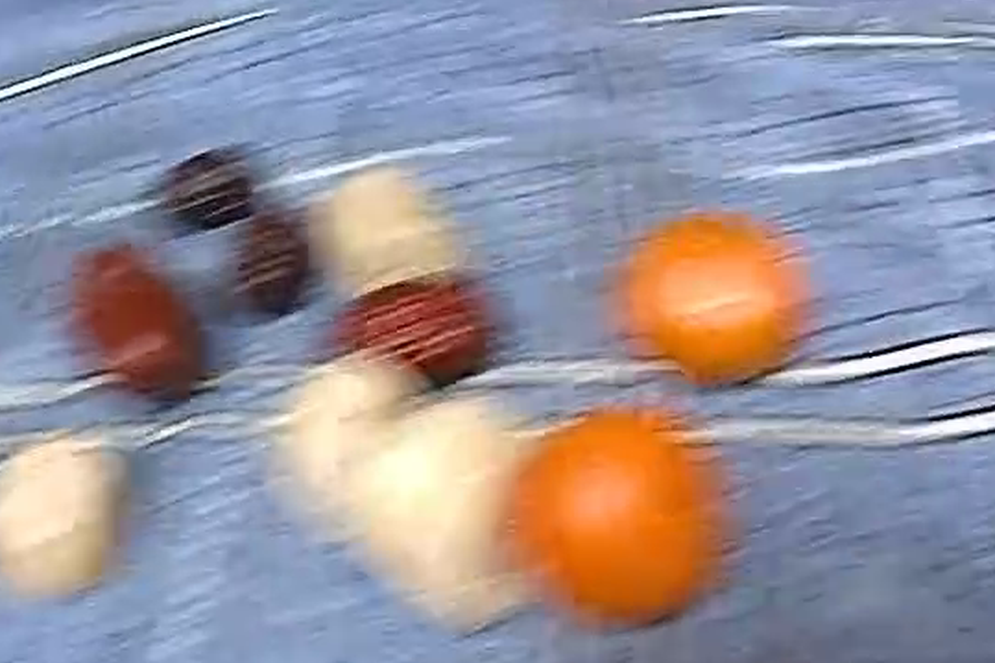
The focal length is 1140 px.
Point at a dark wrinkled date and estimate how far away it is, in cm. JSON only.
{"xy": [434, 329], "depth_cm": 21.8}
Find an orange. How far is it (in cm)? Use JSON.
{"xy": [619, 505], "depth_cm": 16.6}
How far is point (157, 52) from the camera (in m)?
0.343
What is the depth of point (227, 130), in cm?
30.5
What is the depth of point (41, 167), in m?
0.323
